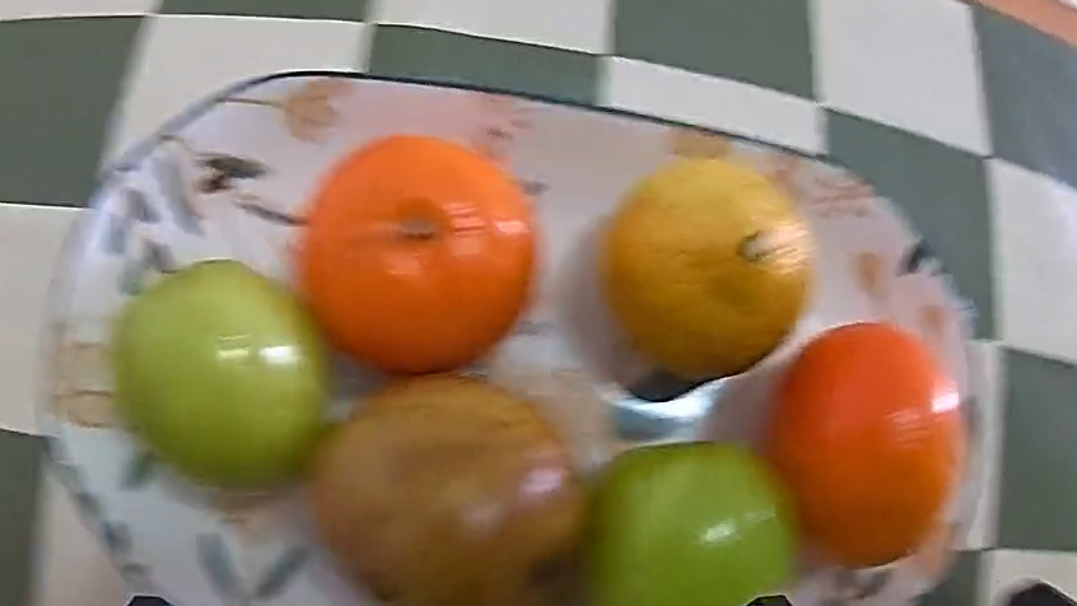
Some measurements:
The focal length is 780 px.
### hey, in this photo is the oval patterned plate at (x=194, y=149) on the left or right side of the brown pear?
left

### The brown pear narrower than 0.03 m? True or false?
false

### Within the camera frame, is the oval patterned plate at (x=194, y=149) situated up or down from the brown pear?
up

